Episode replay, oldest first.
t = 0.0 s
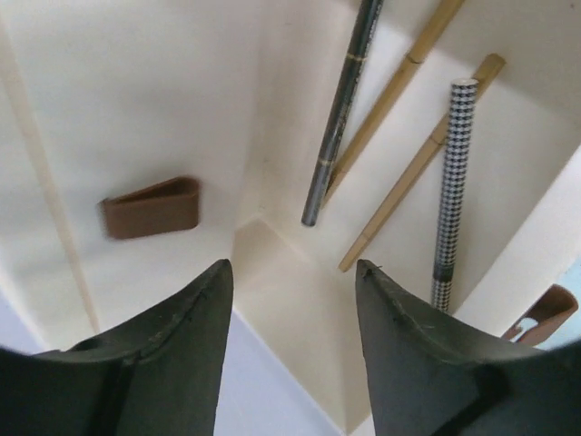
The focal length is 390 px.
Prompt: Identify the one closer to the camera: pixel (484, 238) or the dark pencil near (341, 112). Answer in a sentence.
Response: Pixel (484, 238) is the nearer one.

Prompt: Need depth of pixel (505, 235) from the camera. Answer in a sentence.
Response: The camera is 16.3 cm from pixel (505, 235).

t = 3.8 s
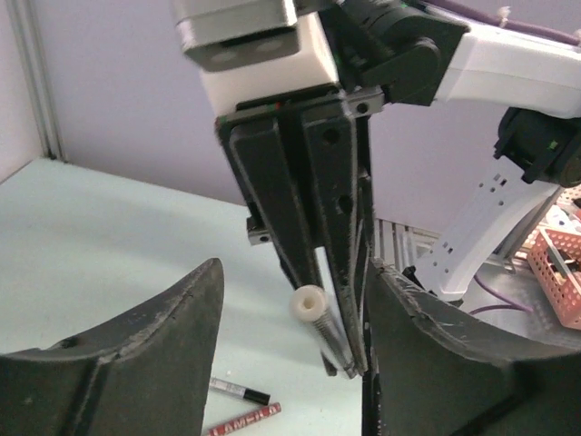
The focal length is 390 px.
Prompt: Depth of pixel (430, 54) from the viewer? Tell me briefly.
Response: About 23.2 cm from the camera.

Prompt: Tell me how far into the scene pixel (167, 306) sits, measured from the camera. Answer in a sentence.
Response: It's roughly 9.6 cm from the lens.

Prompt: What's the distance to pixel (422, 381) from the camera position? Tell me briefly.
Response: 8.0 cm.

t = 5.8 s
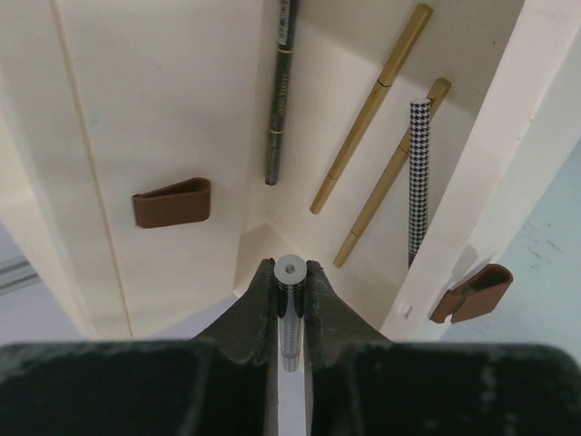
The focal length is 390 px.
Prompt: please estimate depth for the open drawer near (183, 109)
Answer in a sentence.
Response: It's about 16.8 cm away.

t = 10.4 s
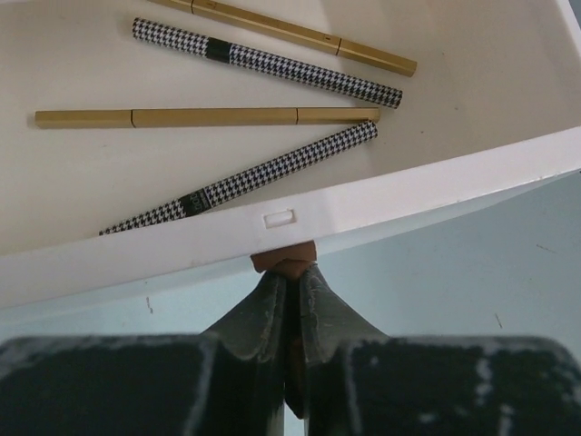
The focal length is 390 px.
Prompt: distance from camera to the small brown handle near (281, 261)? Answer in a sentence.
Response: It's roughly 12.8 cm from the lens.

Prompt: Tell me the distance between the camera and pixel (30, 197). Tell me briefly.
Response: Approximately 18.8 cm.

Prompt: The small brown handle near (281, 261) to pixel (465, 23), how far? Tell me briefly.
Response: Just about 15.1 cm.

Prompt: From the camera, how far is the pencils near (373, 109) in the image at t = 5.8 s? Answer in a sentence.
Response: The camera is 21.3 cm from the pencils near (373, 109) in the image at t = 5.8 s.

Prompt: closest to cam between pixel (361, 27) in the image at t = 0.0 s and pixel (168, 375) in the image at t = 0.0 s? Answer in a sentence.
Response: Pixel (168, 375) in the image at t = 0.0 s is the nearer one.

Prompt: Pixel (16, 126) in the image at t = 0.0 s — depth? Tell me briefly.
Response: Roughly 10.4 cm.

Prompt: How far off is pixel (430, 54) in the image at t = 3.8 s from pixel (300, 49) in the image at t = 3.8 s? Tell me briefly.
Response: Approximately 11.4 cm.

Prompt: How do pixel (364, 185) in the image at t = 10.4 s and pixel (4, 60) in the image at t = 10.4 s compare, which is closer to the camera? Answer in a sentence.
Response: I'd say pixel (364, 185) in the image at t = 10.4 s.

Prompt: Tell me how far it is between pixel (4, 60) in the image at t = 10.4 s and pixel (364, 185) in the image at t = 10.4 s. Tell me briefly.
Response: Best guess: 19.7 cm.

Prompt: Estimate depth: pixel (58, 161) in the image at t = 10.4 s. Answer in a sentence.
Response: Its depth is about 19.1 cm.

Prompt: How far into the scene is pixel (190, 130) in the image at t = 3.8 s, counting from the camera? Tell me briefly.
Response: About 79.9 cm.

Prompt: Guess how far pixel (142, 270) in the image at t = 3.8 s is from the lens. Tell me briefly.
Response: Roughly 64.3 cm from the viewpoint.

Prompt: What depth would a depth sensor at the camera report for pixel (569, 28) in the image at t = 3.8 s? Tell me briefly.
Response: Looks like 58.3 cm.

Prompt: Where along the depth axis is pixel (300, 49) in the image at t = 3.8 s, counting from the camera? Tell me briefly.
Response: Somewhere near 15.8 cm.

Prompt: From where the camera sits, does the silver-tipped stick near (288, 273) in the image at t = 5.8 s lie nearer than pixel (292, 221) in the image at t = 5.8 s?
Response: yes

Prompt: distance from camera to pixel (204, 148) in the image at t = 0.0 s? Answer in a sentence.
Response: I'd say 15.4 cm.

